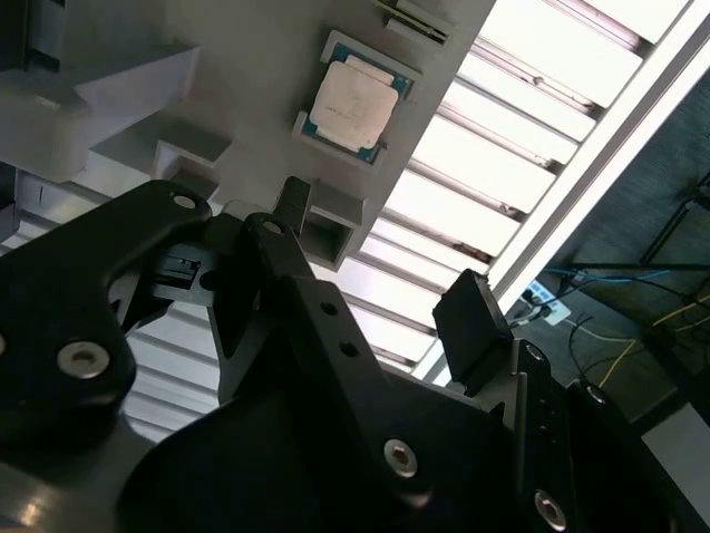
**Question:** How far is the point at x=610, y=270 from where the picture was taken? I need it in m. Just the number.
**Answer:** 1.19

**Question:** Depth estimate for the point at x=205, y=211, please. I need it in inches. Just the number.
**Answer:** 4

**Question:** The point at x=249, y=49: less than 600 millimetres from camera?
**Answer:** Yes.

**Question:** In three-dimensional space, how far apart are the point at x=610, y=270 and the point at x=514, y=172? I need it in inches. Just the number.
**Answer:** 42

